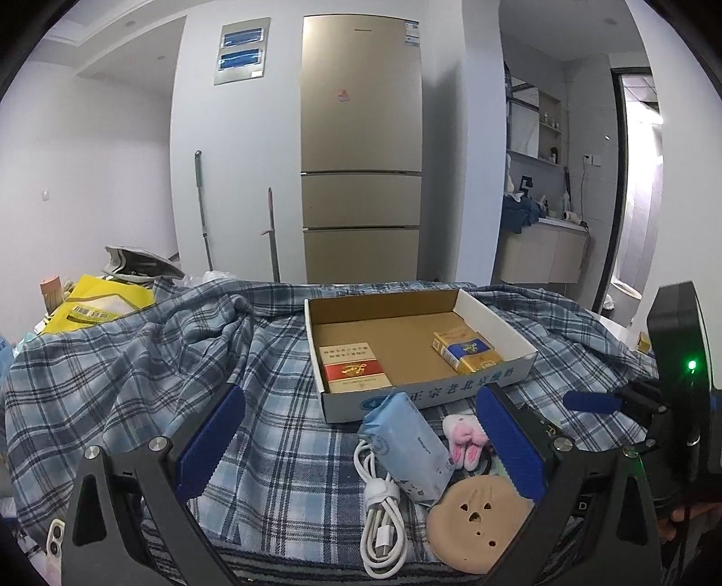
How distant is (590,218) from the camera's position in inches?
56.95

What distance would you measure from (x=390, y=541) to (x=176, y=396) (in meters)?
0.247

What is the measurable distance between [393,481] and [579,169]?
2.406 metres

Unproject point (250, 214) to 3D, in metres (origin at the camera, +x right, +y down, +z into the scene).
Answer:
(-0.674, -0.552, 1.547)

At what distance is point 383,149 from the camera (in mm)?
1041

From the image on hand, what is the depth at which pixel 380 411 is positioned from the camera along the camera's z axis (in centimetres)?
16.3

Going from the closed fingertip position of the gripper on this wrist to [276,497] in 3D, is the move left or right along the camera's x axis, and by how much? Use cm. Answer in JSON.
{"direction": "left", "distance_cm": 6.1}

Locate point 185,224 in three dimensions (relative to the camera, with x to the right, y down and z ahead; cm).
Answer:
(-114.3, -52.1, 150.0)

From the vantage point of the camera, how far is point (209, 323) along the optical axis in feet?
1.093

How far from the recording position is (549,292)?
1.337ft

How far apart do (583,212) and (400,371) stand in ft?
7.162

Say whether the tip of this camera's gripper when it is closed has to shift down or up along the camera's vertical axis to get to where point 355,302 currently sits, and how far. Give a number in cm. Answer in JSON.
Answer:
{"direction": "up", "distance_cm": 3.8}

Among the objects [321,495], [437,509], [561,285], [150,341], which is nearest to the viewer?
[437,509]

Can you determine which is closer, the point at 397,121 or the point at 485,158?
the point at 397,121

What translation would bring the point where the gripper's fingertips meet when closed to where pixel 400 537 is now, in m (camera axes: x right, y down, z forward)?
(0.022, 0.093, -0.019)

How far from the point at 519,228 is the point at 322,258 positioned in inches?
41.40

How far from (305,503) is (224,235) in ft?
5.707

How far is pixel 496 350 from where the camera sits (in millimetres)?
334

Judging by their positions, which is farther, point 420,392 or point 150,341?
point 150,341

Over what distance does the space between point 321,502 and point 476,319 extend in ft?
1.038

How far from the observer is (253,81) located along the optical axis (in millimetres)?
1174

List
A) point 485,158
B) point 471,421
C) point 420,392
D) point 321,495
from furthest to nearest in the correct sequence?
point 485,158 > point 420,392 > point 471,421 > point 321,495

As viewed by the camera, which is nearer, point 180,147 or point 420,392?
point 420,392

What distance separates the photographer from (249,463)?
0.175 m

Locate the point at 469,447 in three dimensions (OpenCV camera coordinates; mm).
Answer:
(88, 115, 190)

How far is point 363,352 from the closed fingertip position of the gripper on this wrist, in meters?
0.163

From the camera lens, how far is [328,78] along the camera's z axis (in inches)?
34.14
